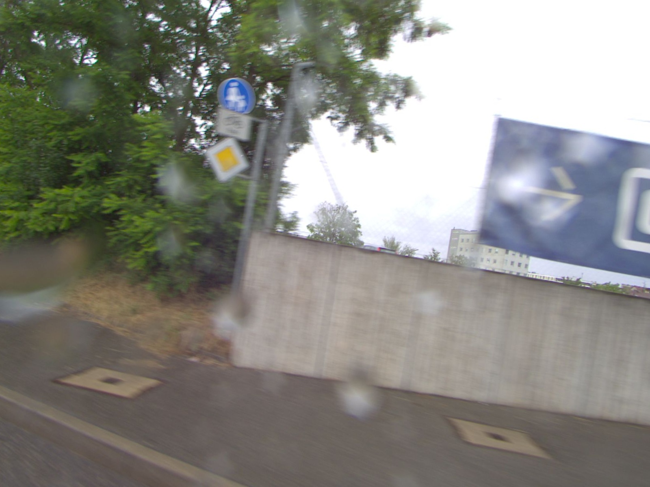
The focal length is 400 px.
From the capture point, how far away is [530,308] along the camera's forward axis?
4636 mm

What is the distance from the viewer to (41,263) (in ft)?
26.6

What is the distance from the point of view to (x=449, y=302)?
4590 mm

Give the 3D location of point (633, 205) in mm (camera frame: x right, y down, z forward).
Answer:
(3579, -418, 4846)

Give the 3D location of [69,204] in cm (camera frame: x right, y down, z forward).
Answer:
(-453, -67, 693)

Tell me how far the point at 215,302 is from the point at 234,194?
1.39 m

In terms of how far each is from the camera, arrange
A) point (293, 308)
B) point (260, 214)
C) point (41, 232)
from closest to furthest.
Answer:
1. point (293, 308)
2. point (260, 214)
3. point (41, 232)

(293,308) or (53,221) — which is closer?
(293,308)

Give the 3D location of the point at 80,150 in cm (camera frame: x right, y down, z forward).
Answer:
(-532, -194, 852)

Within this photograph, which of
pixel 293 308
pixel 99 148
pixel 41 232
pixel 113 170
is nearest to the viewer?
pixel 293 308

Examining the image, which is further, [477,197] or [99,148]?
[99,148]

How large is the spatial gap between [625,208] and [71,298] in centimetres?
808

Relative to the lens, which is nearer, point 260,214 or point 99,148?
point 260,214

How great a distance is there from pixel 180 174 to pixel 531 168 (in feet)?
14.8

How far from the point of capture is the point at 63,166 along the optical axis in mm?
7797

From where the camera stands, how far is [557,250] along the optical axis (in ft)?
15.7

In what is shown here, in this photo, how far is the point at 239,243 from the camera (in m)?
5.97

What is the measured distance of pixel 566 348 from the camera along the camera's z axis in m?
4.65

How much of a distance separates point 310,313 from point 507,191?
2.65 metres

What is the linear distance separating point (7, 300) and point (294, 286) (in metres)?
5.41

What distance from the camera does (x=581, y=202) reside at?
15.8 feet

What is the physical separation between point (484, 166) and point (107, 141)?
7330mm

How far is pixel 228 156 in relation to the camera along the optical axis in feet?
15.8
